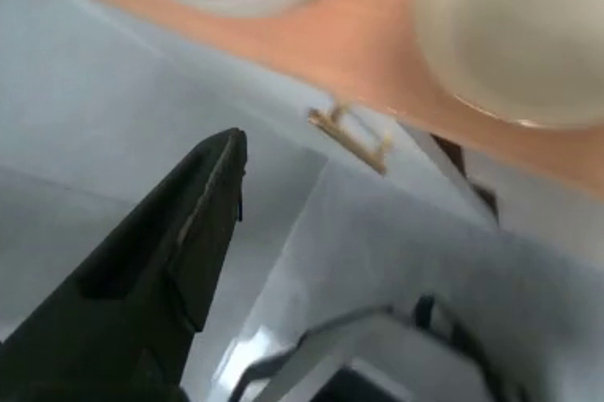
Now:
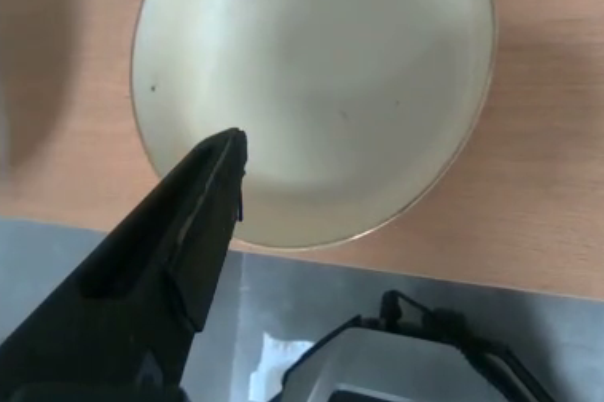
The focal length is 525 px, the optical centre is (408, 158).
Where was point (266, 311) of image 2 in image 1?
[298, 280]
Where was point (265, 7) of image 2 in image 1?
out of view
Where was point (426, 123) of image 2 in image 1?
out of view
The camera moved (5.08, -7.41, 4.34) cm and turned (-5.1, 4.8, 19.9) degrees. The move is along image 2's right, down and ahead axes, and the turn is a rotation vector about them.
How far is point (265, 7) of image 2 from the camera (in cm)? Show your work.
In image 1: out of view, so can't triangulate
Depth ≈ 22.8 cm
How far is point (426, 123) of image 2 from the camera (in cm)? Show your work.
In image 1: out of view, so can't triangulate
Depth ≈ 20.6 cm
